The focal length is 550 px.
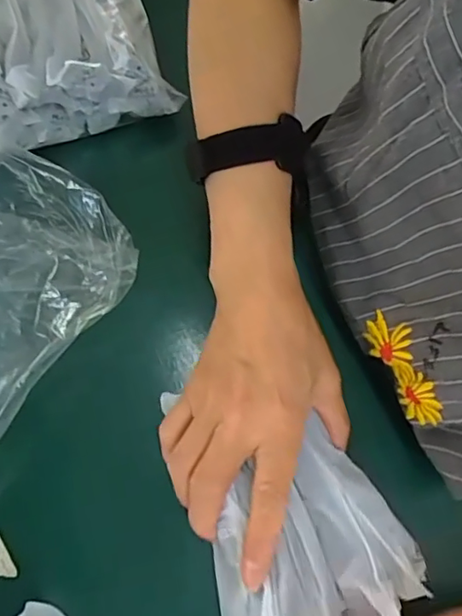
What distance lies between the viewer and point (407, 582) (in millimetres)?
301

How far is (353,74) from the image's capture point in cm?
44.4

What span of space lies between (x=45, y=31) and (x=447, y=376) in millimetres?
354

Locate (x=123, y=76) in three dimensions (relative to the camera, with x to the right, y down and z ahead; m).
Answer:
(-0.078, -0.169, 0.380)

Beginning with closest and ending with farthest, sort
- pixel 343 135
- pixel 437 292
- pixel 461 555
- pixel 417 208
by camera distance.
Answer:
pixel 417 208 < pixel 437 292 < pixel 343 135 < pixel 461 555

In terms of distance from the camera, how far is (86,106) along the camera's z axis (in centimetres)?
39.6

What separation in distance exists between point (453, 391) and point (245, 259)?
0.124 meters

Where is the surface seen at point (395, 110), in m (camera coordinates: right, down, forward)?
(0.070, -0.085, 0.230)

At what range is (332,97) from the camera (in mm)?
456

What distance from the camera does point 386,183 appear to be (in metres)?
0.258

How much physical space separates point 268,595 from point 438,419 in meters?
0.123

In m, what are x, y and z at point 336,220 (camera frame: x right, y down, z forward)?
(0.065, -0.055, 0.338)

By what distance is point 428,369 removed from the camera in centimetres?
28.8

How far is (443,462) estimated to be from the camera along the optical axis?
306 millimetres

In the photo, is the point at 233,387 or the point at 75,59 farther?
the point at 75,59

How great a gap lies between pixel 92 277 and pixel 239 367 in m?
0.109

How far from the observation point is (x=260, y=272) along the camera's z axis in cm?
30.9

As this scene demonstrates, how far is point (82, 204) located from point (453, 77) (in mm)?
215

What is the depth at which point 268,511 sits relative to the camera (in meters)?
0.297

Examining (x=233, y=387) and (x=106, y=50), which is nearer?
(x=233, y=387)

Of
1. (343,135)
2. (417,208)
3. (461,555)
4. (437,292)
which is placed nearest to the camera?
(417,208)

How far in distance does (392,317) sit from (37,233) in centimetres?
21.6

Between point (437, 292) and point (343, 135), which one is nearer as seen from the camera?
point (437, 292)
